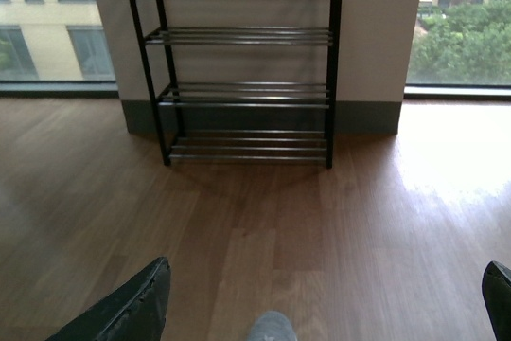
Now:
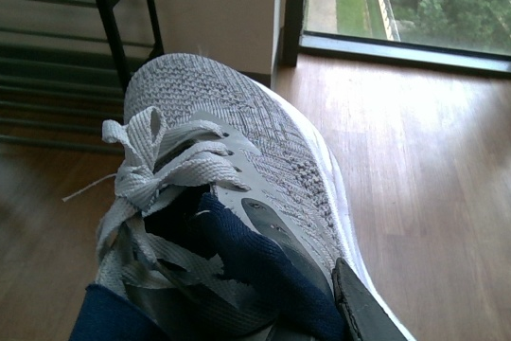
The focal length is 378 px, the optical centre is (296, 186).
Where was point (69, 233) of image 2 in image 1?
hidden
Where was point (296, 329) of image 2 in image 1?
on the gripper
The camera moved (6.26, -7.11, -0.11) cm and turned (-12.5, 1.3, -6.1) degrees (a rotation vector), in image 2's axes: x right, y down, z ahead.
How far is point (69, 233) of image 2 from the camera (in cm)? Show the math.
Match in image 1: hidden, so can't triangulate
Depth by eye ≈ 73.1 cm
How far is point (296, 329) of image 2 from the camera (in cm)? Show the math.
Match in image 1: it moves with the camera, so can't triangulate
Depth by eye ≈ 6.9 cm
